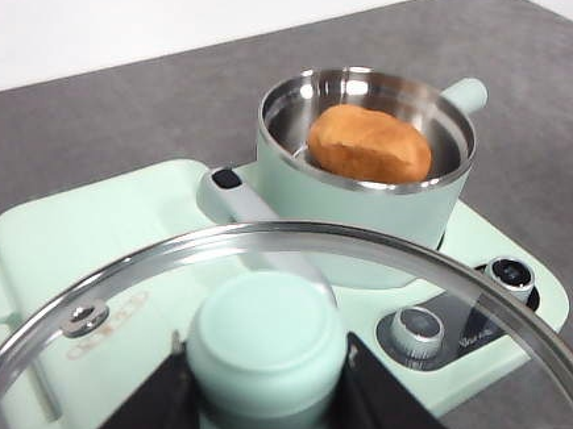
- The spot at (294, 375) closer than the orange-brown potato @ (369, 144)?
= yes
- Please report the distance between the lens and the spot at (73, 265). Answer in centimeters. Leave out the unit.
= 37.5
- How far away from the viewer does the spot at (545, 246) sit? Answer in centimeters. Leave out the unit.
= 56.0
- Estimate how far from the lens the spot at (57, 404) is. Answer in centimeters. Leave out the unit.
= 15.9
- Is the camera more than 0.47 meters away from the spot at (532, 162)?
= yes
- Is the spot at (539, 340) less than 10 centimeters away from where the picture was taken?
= no
